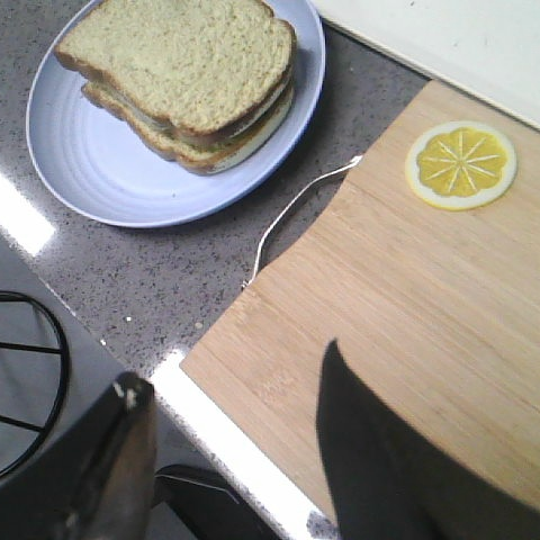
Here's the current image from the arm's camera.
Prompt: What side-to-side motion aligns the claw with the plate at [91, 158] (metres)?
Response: 0.105 metres left.

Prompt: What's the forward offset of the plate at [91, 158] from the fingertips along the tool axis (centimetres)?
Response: About 32.5 centimetres.

